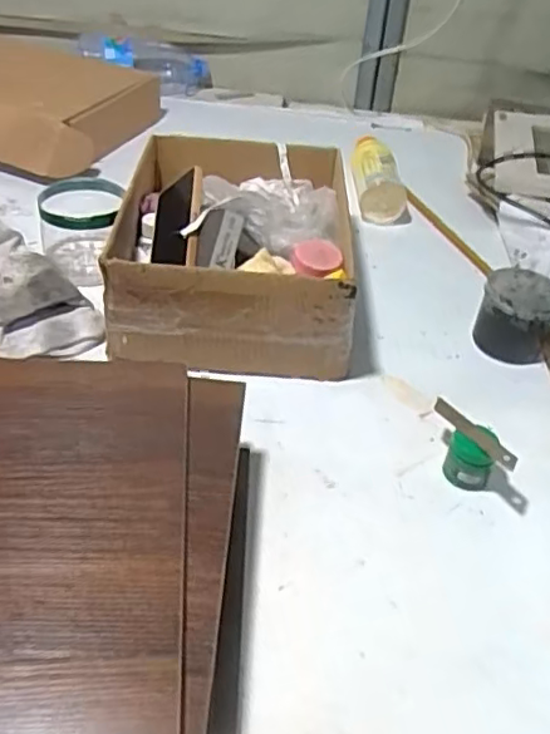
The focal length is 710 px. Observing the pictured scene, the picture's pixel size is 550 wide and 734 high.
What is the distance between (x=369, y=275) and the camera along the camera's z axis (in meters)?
0.930

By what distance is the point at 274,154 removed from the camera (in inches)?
35.19

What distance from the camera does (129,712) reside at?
37.5cm

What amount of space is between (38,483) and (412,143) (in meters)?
1.002

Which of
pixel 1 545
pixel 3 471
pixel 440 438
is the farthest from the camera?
pixel 440 438

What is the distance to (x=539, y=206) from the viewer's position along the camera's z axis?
1.019 m

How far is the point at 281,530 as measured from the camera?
1.952ft

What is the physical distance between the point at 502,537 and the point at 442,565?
0.217 ft

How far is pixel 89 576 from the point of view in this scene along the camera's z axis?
0.431 m

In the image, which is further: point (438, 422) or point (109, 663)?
point (438, 422)

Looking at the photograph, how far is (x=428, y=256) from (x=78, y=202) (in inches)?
18.10

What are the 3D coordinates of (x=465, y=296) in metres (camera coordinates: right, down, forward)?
(0.228, -0.086, 0.857)

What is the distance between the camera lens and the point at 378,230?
998 mm

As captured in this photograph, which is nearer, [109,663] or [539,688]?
[109,663]

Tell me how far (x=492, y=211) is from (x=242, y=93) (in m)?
0.612

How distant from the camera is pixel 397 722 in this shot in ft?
1.603

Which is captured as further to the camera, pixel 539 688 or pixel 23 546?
pixel 539 688

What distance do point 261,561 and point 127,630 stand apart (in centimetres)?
17.5

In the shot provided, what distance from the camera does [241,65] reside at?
4.565ft

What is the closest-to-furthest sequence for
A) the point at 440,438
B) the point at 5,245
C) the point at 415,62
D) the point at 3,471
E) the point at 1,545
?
the point at 1,545
the point at 3,471
the point at 440,438
the point at 5,245
the point at 415,62

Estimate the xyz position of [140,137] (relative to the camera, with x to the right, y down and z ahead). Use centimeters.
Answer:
(-22.3, -38.1, 114.4)

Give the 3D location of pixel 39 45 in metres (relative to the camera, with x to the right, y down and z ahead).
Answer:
(-0.502, -0.685, 1.448)

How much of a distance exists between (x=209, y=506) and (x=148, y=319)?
26.4 cm
